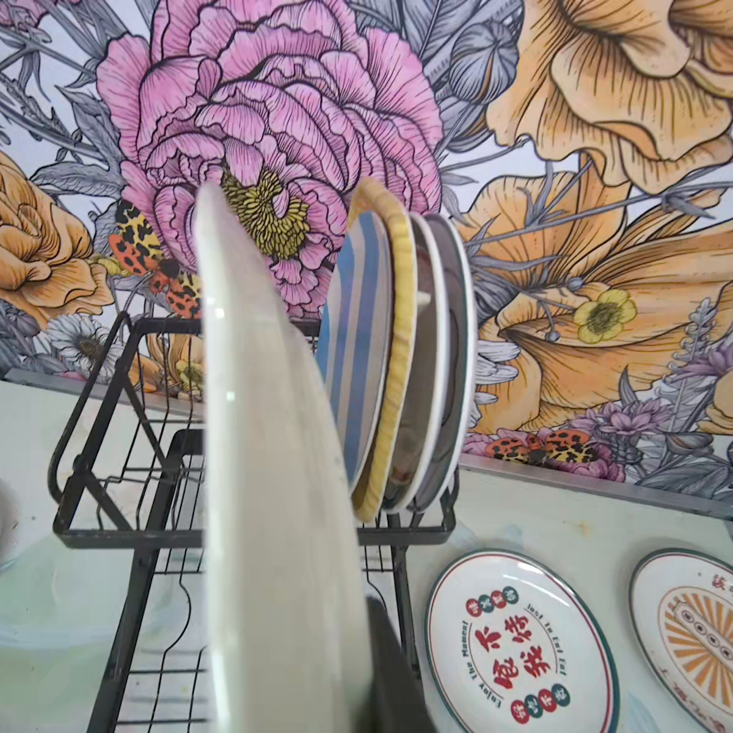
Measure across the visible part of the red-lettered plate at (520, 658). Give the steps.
Physical span ≈ 19.3 cm
Edges: (427, 641), (605, 641)
Span in pixels = 605 - 427 = 178 px
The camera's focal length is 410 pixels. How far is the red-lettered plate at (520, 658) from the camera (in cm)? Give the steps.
Distance = focal length × physical span / span in pixels = 410 × 19.3 / 178 = 44.5 cm
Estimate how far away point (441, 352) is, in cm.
20.8
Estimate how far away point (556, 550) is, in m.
0.531
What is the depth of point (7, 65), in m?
0.381
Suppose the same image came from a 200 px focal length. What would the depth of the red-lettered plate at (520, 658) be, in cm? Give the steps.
Distance = focal length × physical span / span in pixels = 200 × 19.3 / 178 = 21.7 cm
